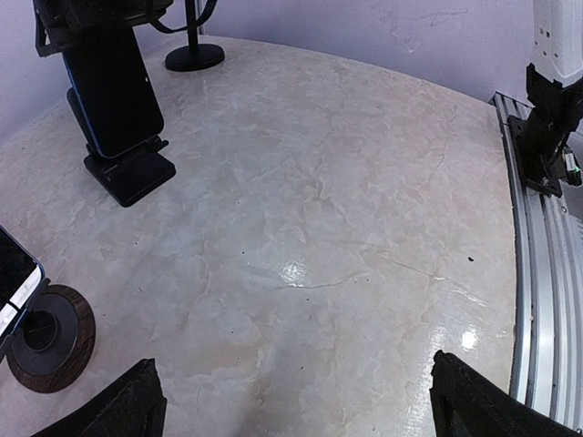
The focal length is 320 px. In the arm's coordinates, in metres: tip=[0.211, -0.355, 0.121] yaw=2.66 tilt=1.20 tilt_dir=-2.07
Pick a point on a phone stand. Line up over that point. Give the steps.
Phone stand: at (49, 348)
Going straight down, the gripper lands at: (288, 419)
Offset right in the image ~ -0.180 m
Offset up in the image ~ 0.025 m
Image right, in the arm's axes = (cos(yaw), sin(yaw)) = (cos(2.66), sin(2.66)) = (-0.886, 0.463)
Image up, in the arm's axes = (-sin(yaw), cos(yaw)) = (-0.463, -0.886)
Move = offset right * image right + offset up * image up = -0.180 * (-0.886, 0.463) + 0.025 * (-0.463, -0.886) = (0.148, -0.105) m
Target = tip + move = (0.211, -0.355) + (0.148, -0.105) = (0.359, -0.460) m
Length of the move = sqrt(0.148**2 + (-0.105)**2) = 0.181 m
Already lined up (within 0.02 m)? 0.181 >= 0.02, so no
